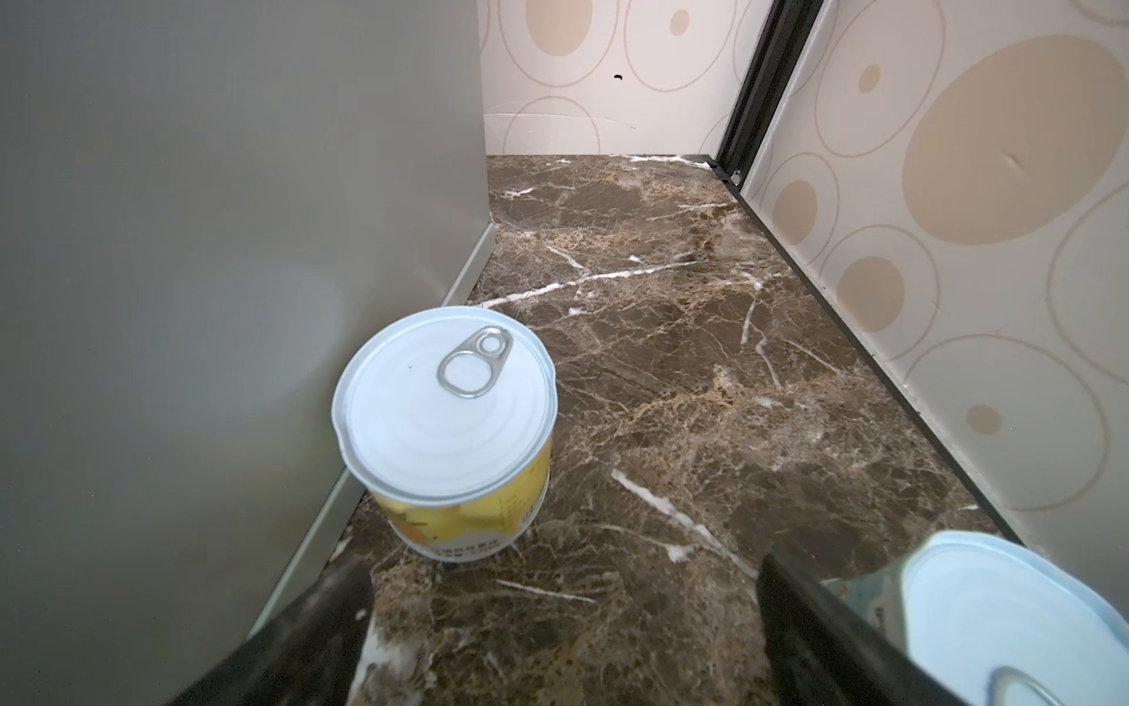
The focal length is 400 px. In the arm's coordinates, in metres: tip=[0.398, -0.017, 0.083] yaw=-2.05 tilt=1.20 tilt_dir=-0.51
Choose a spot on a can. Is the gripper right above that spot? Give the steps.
Can: at (444, 398)
Spot straight below the gripper: (546, 631)
Error right in the picture ≈ -0.039 m
Error up in the picture ≈ 0.056 m
Picture right, in the arm's axes = (cos(yaw), sin(yaw)) = (cos(-2.05), sin(-2.05)) = (-0.461, -0.887)
Picture up, in the arm's axes = (-sin(yaw), cos(yaw)) = (0.887, -0.461)
Move = error right · picture right + error up · picture up = -0.039 · (-0.461, -0.887) + 0.056 · (0.887, -0.461) = (0.068, 0.009) m
New position = tip + move = (0.398, -0.017) + (0.068, 0.009) = (0.466, -0.008) m
Distance to move = √(0.068² + 0.009²) = 0.069 m
Lined up (within 0.02 m)? 0.069 ≥ 0.02, so no
